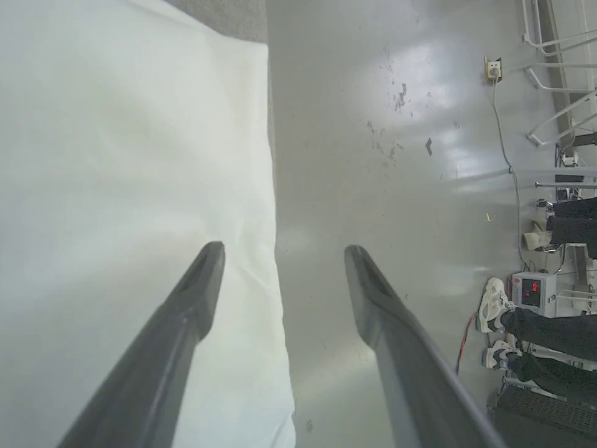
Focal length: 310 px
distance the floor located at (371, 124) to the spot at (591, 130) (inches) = 110.9
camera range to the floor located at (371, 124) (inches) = 30.0
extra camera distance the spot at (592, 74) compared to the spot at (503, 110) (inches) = 27.0
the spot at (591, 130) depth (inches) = 99.3
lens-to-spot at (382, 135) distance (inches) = 31.3
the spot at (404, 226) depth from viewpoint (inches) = 34.1
